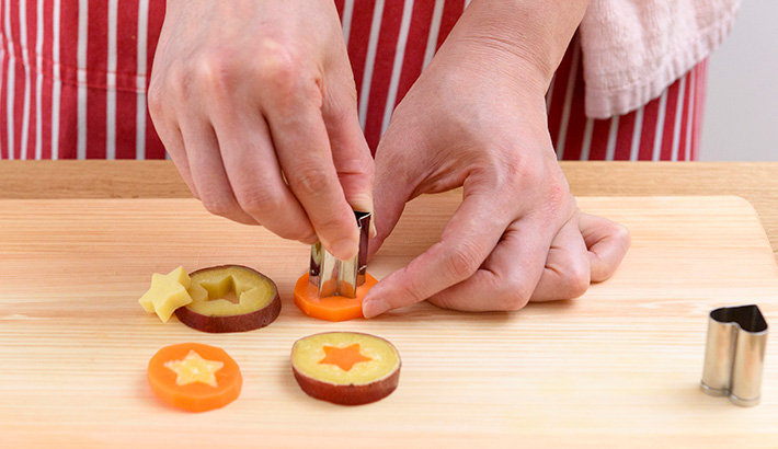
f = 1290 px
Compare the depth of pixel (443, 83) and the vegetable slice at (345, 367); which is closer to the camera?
vegetable slice at (345, 367)
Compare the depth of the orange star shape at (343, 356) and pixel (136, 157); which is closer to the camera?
orange star shape at (343, 356)
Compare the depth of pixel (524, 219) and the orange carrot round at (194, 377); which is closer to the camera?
orange carrot round at (194, 377)
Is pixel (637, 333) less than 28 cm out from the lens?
No
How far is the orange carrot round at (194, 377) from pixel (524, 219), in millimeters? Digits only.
176
